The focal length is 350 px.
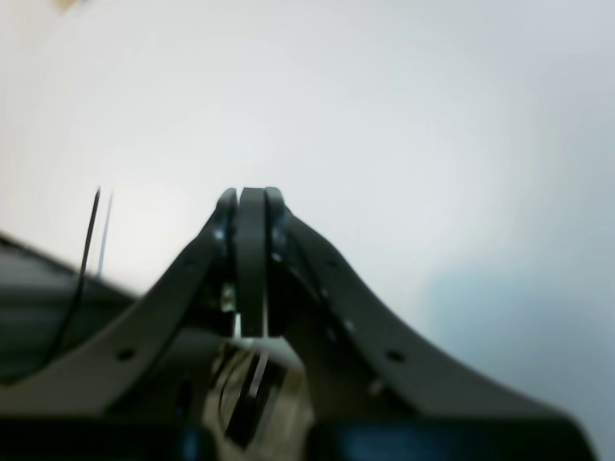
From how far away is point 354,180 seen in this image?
0.185 meters

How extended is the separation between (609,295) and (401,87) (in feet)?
0.433

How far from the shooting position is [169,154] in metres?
0.212

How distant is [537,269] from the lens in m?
0.162

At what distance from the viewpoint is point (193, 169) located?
0.206 meters

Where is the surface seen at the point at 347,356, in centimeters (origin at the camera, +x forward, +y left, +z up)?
(6.4, -0.7, -2.3)

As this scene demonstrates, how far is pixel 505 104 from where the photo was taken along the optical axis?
0.579 feet

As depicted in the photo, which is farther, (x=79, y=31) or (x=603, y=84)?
(x=79, y=31)

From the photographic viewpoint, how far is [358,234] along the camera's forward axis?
0.180 m

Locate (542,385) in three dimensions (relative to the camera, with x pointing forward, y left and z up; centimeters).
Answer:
(15.5, -9.8, -6.5)

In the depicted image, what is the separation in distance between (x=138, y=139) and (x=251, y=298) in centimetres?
17.5

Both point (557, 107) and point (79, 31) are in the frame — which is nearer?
point (557, 107)

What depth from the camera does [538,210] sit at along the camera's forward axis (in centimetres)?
16.6

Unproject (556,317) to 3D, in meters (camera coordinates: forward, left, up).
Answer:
(0.158, -0.106, -0.037)

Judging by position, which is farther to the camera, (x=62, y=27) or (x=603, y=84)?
(x=62, y=27)

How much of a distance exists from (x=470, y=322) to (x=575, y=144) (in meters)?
0.093

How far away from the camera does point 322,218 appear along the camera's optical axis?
7.29 inches

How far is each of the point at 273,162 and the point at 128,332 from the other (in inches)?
5.80

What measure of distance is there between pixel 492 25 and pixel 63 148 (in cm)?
27.2

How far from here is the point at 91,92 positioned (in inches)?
9.23

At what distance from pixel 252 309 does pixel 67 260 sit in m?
0.183
